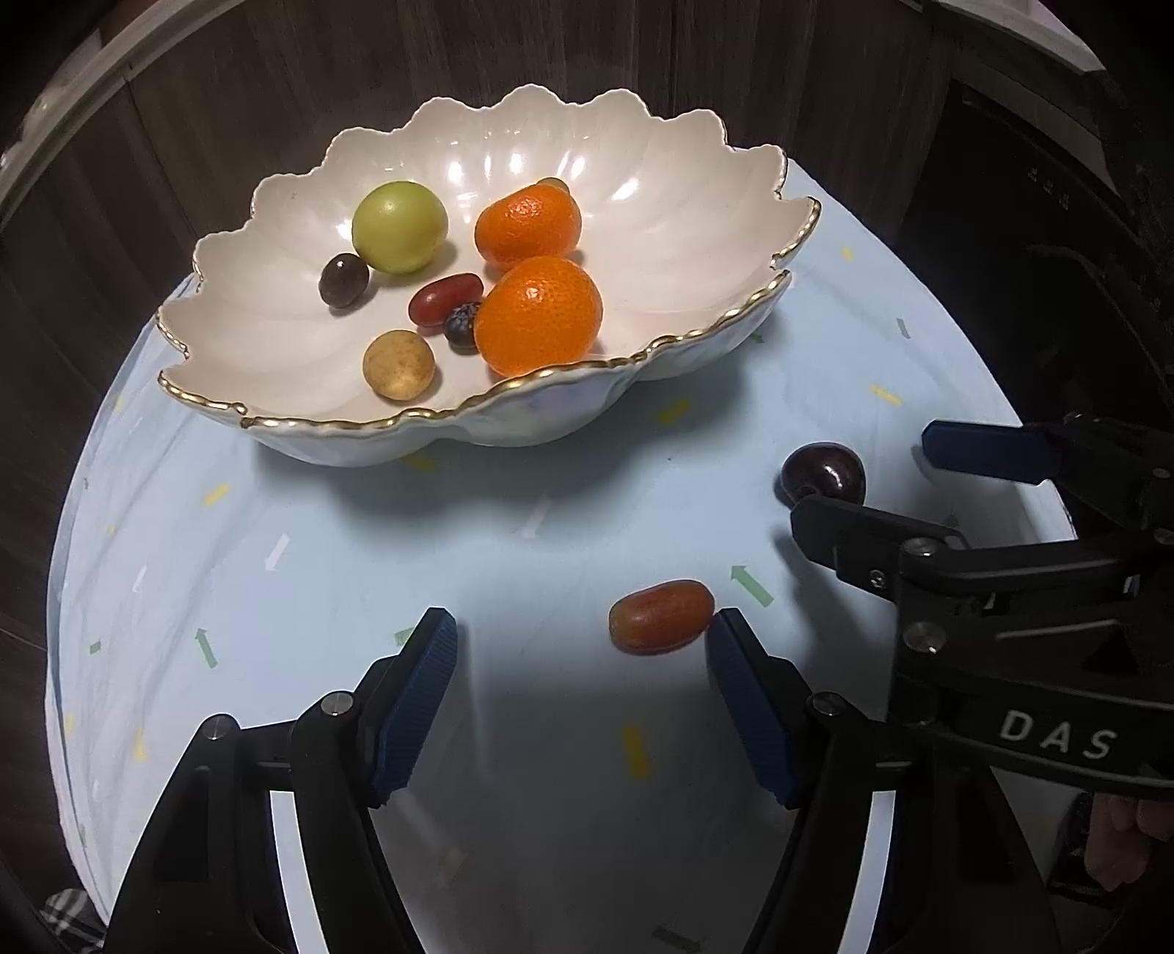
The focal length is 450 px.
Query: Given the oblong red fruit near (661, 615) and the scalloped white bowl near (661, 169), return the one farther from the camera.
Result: The scalloped white bowl.
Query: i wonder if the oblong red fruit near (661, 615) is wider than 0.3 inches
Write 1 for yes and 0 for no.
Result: 1
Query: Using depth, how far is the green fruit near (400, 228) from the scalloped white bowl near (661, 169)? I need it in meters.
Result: Approx. 0.15 meters.
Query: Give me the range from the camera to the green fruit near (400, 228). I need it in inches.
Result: Approx. 7 inches.
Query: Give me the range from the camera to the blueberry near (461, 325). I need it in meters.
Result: Approx. 0.16 meters.
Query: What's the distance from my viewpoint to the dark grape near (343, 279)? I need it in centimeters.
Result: Approx. 17 centimeters.
